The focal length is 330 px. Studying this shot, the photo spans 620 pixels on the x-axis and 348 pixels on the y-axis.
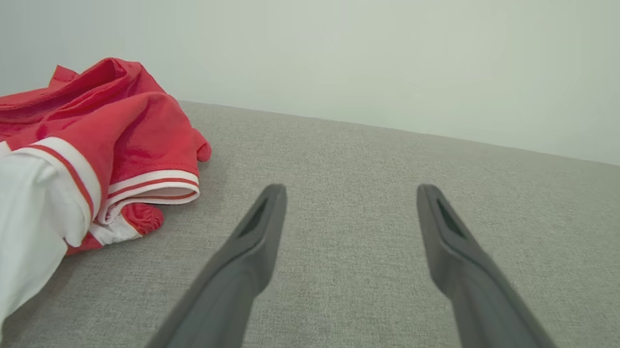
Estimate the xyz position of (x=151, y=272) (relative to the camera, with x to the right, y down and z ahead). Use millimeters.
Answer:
(-105, 66, 227)

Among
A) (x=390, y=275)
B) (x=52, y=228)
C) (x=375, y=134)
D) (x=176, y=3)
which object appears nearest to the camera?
(x=52, y=228)

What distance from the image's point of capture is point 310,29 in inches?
21.88

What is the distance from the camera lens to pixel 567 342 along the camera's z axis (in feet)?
0.70

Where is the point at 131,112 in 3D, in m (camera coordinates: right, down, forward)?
(-0.122, -0.042, 0.236)

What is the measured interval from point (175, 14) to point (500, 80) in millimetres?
584

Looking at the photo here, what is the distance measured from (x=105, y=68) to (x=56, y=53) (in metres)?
0.44

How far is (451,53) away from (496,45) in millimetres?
83

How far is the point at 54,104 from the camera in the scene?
266mm

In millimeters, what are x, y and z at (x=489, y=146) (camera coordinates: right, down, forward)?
(279, -43, 483)

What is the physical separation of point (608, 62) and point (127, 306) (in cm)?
82.0

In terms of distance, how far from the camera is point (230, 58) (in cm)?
58.3

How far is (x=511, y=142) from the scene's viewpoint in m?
0.66

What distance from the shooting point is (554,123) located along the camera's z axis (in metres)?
0.63

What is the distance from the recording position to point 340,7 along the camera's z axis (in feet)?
1.75

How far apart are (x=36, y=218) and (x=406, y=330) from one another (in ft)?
0.74

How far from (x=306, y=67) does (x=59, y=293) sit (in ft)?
1.60

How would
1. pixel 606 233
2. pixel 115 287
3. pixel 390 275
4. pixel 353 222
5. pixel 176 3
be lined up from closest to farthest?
pixel 115 287 < pixel 390 275 < pixel 353 222 < pixel 606 233 < pixel 176 3

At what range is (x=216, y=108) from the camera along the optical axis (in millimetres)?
455

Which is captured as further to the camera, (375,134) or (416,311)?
(375,134)

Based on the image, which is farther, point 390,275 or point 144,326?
point 390,275

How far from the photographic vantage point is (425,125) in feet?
2.12

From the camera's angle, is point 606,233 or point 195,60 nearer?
point 606,233
